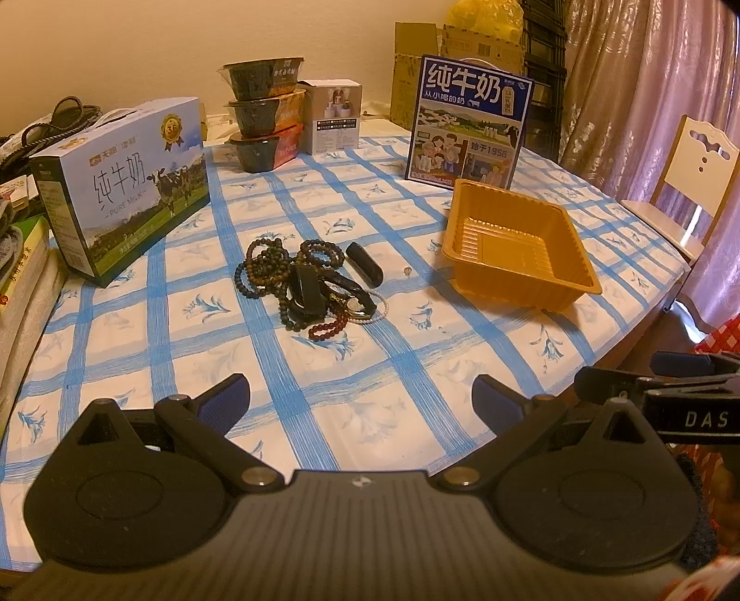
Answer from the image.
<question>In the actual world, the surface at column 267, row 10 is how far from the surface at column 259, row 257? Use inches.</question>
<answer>44.9 inches or so.</answer>
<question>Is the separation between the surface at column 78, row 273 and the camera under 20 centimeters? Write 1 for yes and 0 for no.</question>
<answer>0</answer>
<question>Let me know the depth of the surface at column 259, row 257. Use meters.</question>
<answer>The camera is 0.427 meters from the surface at column 259, row 257.</answer>
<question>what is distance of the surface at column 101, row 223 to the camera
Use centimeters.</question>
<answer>35.0 centimeters from the camera.</answer>
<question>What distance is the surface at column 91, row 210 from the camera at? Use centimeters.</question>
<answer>32.8 centimeters.</answer>
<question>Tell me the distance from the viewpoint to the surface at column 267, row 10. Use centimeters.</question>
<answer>Roughly 92.2 centimeters from the viewpoint.</answer>
